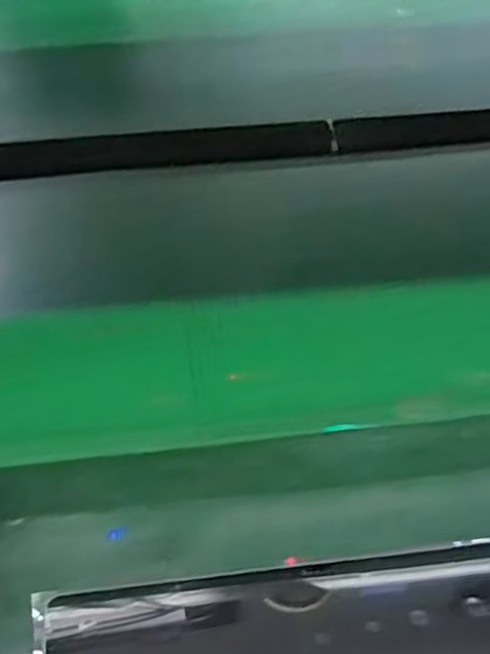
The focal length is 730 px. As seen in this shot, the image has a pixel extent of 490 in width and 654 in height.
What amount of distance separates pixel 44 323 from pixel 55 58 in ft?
1.70

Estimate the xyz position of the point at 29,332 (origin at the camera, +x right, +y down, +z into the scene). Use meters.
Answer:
(-0.185, 0.007, 0.634)

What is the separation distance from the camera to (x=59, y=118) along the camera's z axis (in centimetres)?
105.4

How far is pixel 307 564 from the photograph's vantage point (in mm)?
364

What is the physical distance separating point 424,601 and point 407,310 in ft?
1.17

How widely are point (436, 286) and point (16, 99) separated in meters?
0.65

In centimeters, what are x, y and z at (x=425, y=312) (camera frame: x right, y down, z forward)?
(16.2, -1.0, 66.4)

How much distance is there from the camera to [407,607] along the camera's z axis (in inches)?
13.49

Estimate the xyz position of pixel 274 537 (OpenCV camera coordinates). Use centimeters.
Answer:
(1.8, 12.5, 42.1)

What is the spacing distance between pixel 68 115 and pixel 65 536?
0.77 metres

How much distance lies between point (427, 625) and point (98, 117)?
2.942ft

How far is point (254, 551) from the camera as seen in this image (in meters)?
0.41

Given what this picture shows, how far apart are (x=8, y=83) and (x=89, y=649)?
86.3 cm

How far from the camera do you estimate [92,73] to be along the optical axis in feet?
3.40

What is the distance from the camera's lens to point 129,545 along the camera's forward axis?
16.44 inches

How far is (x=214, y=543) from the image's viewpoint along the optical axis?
16.43 inches

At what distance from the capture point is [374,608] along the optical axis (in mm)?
343

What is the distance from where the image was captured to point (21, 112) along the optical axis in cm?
103.4
